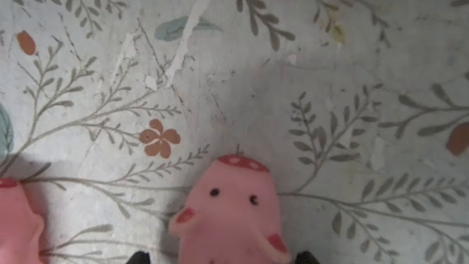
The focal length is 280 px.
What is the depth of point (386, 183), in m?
0.093
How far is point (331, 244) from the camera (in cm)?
9.7
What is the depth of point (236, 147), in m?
0.099
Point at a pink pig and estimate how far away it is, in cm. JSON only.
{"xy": [227, 223], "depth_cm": 7.5}
